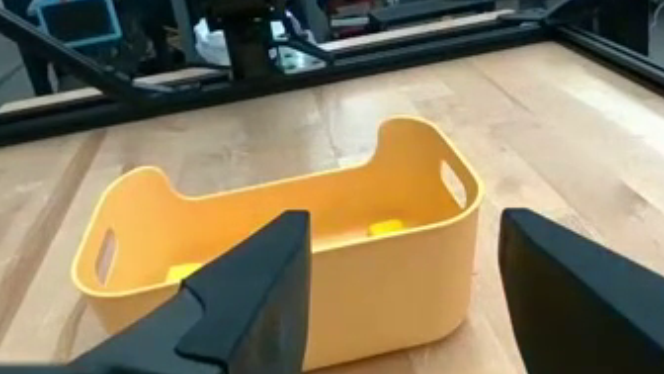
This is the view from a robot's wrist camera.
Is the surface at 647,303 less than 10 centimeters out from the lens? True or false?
true
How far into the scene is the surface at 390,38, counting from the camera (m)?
0.826 meters, roughly.
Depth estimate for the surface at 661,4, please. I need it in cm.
Approximately 347.2 centimeters.
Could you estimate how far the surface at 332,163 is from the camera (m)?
Depth: 0.548 meters.
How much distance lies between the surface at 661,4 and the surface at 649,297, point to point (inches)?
Around 157.4 inches.
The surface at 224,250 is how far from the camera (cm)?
The depth is 42.6 centimeters.
